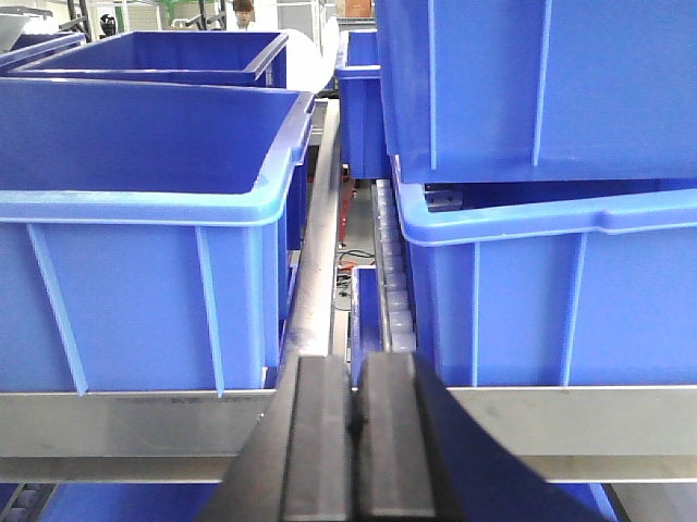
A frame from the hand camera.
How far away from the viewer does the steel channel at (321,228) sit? Approximately 61.6 centimetres
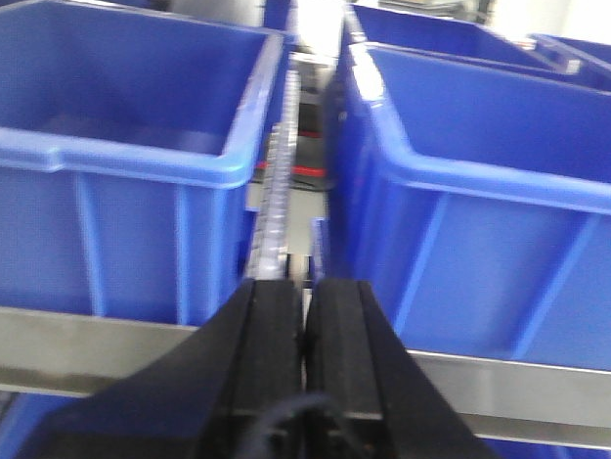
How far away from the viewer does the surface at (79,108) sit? Approximately 71.0 centimetres
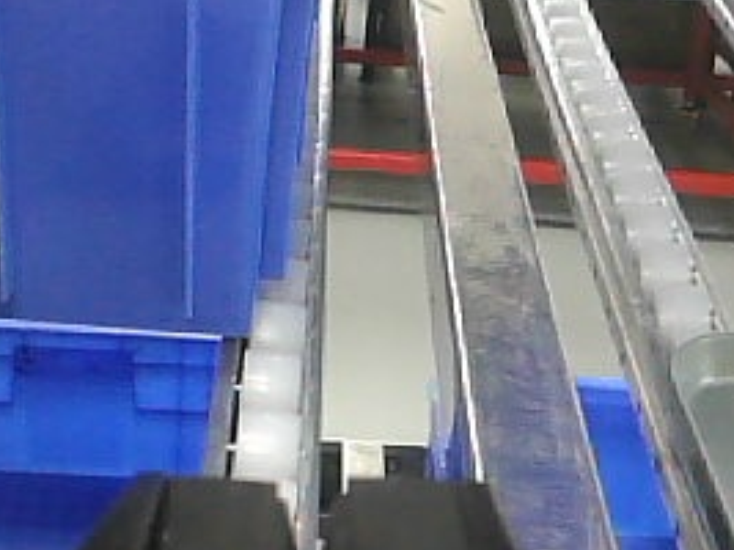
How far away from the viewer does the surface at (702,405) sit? Approximately 49.7 centimetres
